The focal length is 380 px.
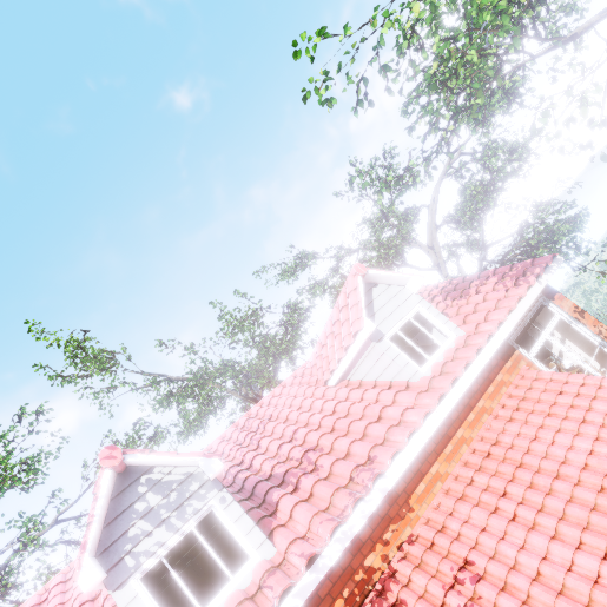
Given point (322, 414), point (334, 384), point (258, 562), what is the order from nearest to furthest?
point (258, 562)
point (322, 414)
point (334, 384)

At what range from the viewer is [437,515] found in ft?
19.7

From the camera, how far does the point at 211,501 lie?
5.62 meters

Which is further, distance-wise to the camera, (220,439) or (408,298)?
(220,439)

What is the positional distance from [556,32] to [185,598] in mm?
20082

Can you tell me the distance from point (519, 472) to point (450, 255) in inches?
898

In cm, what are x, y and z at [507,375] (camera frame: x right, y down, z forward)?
(445, 161, 819)

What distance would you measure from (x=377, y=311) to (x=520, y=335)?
3.67m

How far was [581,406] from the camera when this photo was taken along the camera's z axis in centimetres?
686

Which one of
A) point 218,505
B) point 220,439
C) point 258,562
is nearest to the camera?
point 258,562

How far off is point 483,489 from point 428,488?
34.8 inches

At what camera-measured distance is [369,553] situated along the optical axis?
18.5 ft

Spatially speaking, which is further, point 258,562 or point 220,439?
point 220,439

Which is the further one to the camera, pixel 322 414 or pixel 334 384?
pixel 334 384

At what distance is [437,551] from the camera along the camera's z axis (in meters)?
5.55

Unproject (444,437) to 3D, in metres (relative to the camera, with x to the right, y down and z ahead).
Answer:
(2.68, 2.58, 7.03)

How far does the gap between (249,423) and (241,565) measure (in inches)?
269

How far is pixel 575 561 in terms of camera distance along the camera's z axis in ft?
15.4

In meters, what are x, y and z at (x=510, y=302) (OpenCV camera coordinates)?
(4.73, 0.02, 8.68)

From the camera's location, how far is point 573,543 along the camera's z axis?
490cm

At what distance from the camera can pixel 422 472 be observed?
6563 mm

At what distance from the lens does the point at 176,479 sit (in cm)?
569

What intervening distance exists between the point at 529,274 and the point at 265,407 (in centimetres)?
796
